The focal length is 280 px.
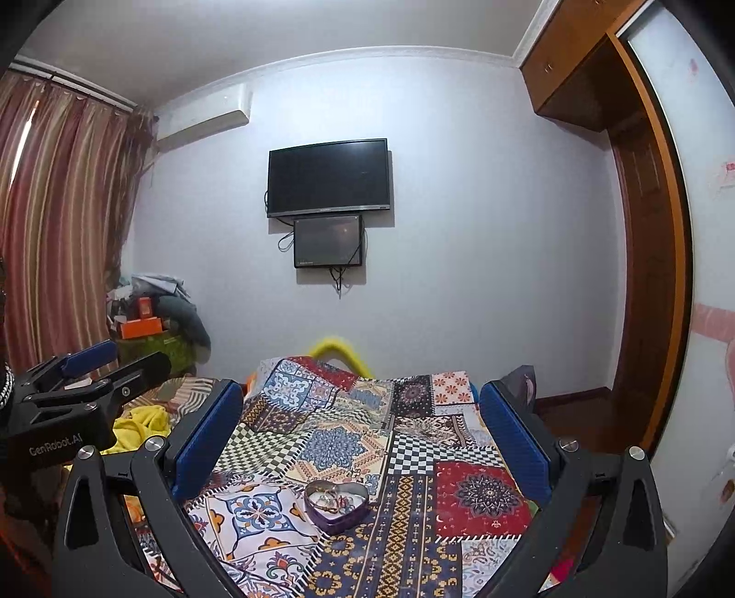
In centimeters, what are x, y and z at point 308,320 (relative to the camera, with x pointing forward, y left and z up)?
(167.6, 29.7, -10.0)

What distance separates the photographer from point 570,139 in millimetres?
1309

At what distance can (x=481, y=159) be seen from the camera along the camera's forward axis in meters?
1.431

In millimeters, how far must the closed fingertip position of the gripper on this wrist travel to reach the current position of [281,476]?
423

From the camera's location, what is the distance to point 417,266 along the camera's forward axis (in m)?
1.562

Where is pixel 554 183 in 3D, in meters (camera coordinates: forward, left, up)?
(1.379, -1.260, 0.770)

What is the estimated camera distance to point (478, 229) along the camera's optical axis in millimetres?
1490

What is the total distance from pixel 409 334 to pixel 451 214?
0.732 m

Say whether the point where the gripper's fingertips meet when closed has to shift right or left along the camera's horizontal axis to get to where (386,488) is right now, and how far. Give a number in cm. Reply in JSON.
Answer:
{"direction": "right", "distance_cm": 4.6}

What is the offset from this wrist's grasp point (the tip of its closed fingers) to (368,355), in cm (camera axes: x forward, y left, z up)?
(153.0, -6.0, -26.6)

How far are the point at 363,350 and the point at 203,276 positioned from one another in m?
1.170

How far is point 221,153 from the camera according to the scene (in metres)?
1.607

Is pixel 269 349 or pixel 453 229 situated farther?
pixel 269 349

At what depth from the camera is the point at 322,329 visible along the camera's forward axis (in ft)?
5.484

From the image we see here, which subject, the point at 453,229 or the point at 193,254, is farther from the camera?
the point at 193,254

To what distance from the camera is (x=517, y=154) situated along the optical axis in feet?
4.563

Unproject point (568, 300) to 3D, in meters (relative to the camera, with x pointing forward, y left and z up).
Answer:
(1.466, -1.351, 0.022)

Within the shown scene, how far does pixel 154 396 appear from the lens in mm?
1025

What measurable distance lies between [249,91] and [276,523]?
2282 mm

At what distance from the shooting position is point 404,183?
151.0cm

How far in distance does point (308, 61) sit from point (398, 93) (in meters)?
0.712

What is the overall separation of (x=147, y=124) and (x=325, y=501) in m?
2.756

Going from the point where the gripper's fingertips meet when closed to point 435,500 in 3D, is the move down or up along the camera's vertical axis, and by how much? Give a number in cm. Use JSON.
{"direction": "down", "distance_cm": 27.8}

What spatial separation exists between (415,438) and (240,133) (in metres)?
2.012
